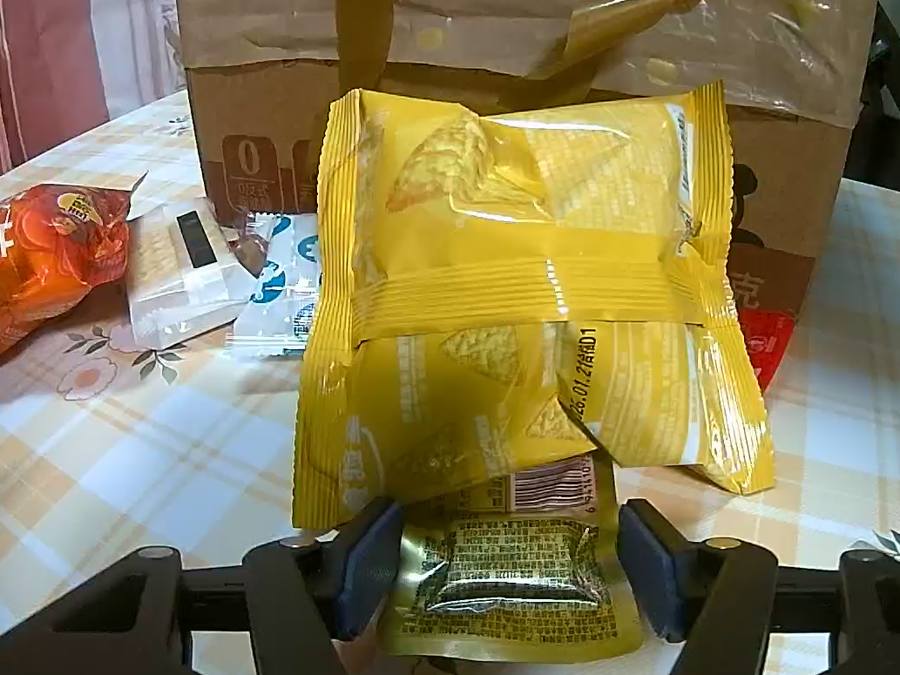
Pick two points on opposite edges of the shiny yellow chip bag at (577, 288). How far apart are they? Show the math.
Real span: about 10.5 cm
Edge pixels: (316, 311), (725, 276)
Apparent span = sqrt((725 - 316)^2 + (311 - 276)^2) = 410 px
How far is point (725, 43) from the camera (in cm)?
18.4
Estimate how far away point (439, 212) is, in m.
0.144
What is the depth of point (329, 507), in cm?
14.2
